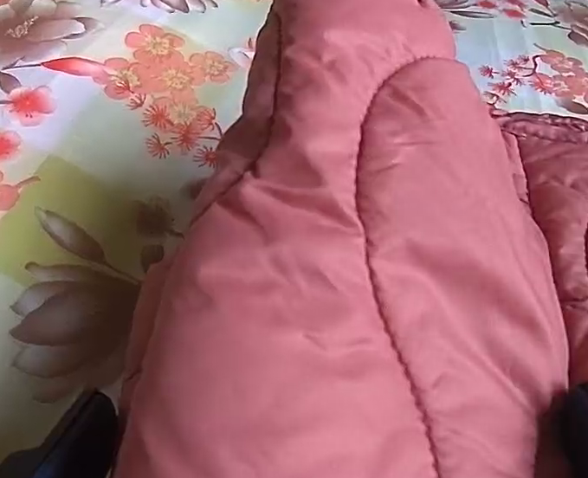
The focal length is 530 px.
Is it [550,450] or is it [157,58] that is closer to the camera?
[550,450]

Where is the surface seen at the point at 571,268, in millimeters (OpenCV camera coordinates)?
(70, 7, 123)

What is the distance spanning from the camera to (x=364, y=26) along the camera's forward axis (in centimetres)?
11.9

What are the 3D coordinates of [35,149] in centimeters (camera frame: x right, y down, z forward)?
(-10.5, -3.6, 19.8)

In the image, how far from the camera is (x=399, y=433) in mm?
87

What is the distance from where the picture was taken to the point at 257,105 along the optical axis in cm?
11.5

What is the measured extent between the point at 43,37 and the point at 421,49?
0.663 ft

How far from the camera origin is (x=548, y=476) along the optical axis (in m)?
0.09

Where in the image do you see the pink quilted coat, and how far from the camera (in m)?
[325,368], 0.088 m

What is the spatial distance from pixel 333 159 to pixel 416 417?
51mm

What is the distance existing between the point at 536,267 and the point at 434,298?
0.04 metres

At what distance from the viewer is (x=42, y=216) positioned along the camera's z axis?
0.602 feet

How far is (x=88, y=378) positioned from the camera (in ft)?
0.51

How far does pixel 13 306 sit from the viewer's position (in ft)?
0.52

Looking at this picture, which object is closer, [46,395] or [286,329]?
[286,329]

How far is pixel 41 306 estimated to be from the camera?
164mm

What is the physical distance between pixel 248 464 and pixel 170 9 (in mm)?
272

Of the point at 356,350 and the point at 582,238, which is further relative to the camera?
the point at 582,238
